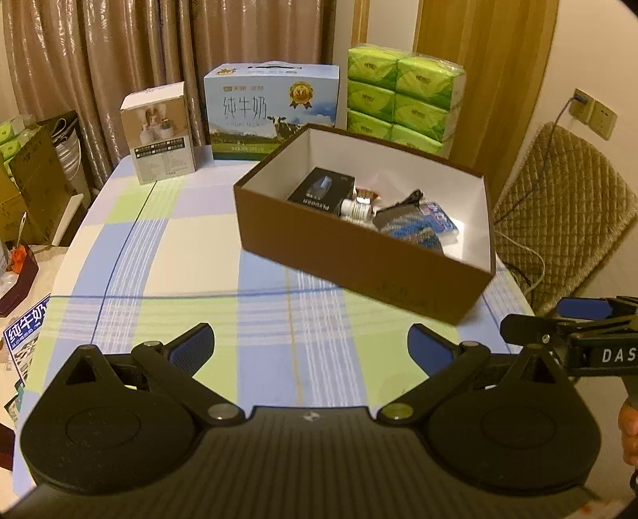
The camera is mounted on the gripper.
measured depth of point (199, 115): 130 cm
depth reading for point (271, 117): 56 cm
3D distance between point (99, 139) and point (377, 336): 166 cm
